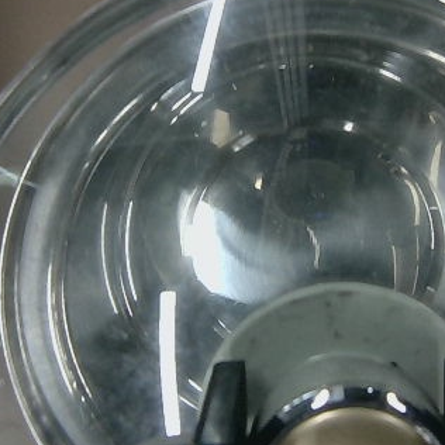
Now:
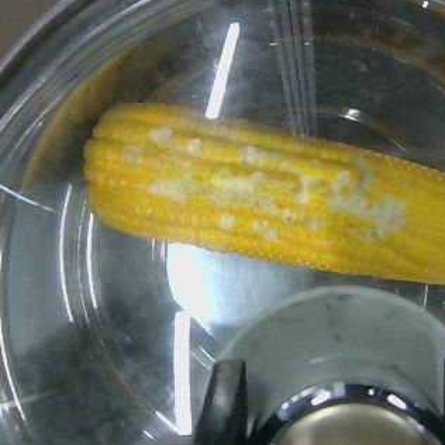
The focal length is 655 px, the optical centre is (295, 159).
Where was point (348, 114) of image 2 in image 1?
[349, 124]
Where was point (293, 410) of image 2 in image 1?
moved
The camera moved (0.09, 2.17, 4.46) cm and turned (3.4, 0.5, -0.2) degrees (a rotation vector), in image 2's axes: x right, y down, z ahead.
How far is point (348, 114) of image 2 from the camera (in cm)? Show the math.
Same point in image 1: (349, 124)
Lens distortion: small
Corrected for the turn = (349, 124) rotated by (-3.4, -0.5, 0.2) degrees = (343, 163)
Parallax in y = 163 - 114 = 49 px
Pixels from centre = 163 - 159 = 4 px
Depth = (focal length · move down - pixels from centre · move ahead) / parallax = (655 · 2.17 - 4 · 4.46) / 49 = (1421.35 - 17.84) / 49 = 1403.51 / 49 = 28.6 cm
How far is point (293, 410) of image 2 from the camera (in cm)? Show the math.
Same point in image 1: it moved, so can't triangulate
Depth ≈ 12.9 cm
